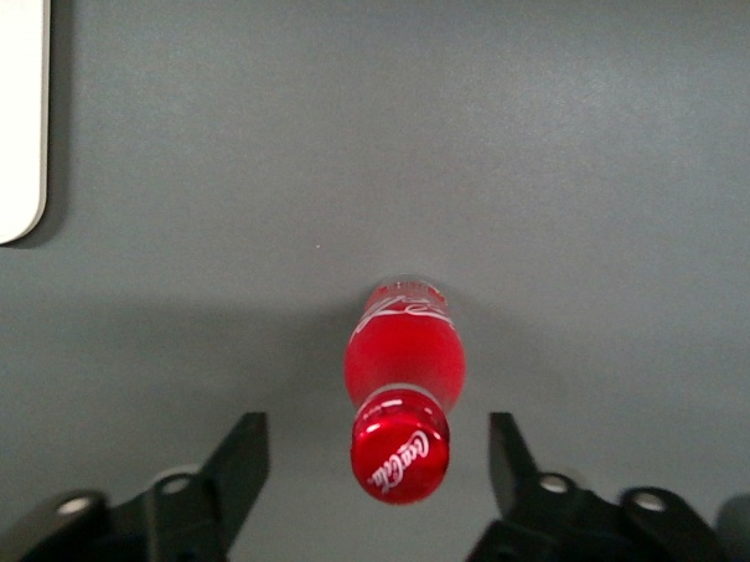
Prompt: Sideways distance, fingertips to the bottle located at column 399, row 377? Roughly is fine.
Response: right: 9 mm

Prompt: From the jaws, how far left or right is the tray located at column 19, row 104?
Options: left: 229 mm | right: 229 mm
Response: left: 229 mm

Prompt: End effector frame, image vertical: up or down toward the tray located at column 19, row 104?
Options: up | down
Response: up

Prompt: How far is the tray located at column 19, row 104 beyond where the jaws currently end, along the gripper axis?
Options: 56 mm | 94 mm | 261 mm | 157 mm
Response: 157 mm

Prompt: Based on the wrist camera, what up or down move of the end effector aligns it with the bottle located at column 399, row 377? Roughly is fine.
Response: up: 13 mm

